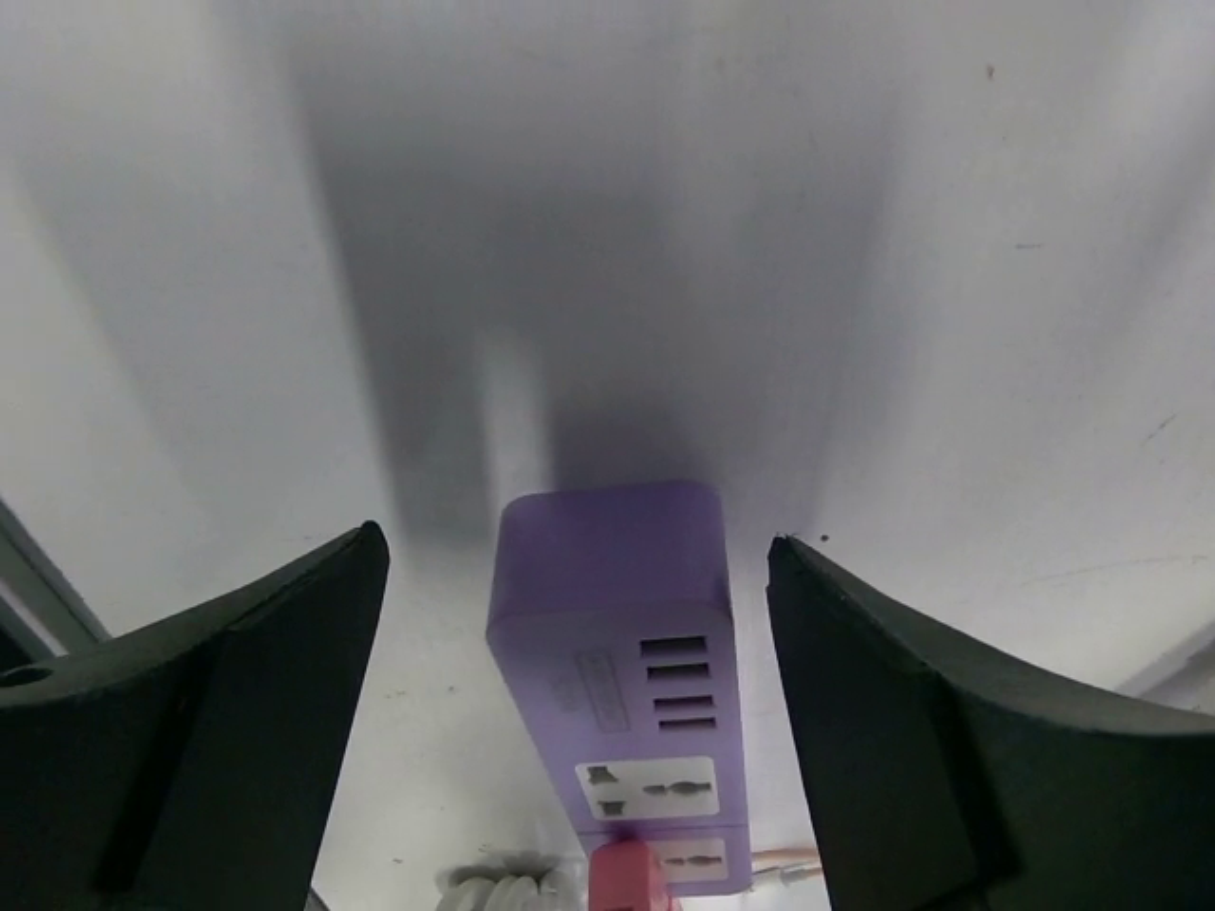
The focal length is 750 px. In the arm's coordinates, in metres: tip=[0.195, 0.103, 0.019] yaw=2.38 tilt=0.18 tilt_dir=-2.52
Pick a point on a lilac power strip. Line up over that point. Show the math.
Lilac power strip: at (610, 634)
Where the gripper would land: (575, 548)
Offset right in the picture ≈ 0.007 m
Offset up in the picture ≈ -0.003 m
Picture right, in the arm's axes = (cos(yaw), sin(yaw)) = (cos(2.38), sin(2.38)) = (-0.724, 0.690)
Picture up, in the arm's axes = (-sin(yaw), cos(yaw)) = (-0.690, -0.724)
Move = offset right × picture right + offset up × picture up = 0.007 × (-0.724, 0.690) + (-0.003) × (-0.690, -0.724) = (-0.003, 0.007) m
New position = tip + move = (0.195, 0.103) + (-0.003, 0.007) = (0.192, 0.110) m
Length of the move = √((-0.003)² + 0.007²) = 0.008 m
Lined up before moving (within 0.02 m)? 0.008 < 0.02, so yes
